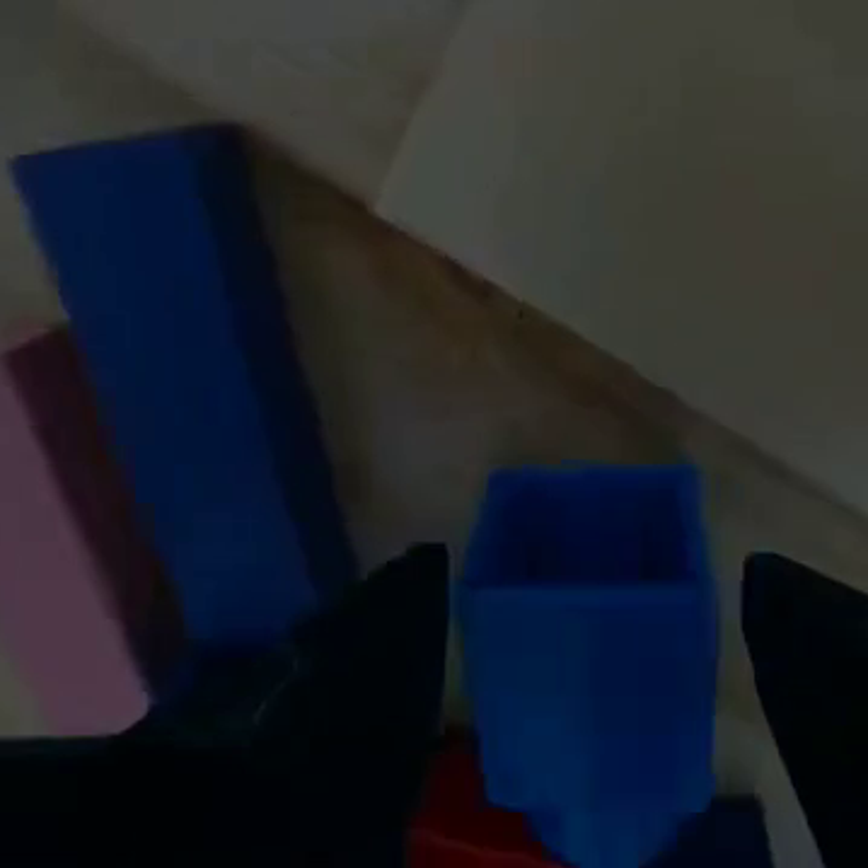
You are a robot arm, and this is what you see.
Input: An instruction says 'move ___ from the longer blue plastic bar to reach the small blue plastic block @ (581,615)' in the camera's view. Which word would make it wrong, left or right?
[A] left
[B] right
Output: [A]
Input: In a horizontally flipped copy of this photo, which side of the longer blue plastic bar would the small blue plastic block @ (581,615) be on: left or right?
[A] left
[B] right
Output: [A]
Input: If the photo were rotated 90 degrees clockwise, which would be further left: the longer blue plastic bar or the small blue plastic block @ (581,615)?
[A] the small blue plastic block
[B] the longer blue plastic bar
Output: [A]
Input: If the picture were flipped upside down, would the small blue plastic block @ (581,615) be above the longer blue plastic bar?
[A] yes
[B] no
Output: [A]
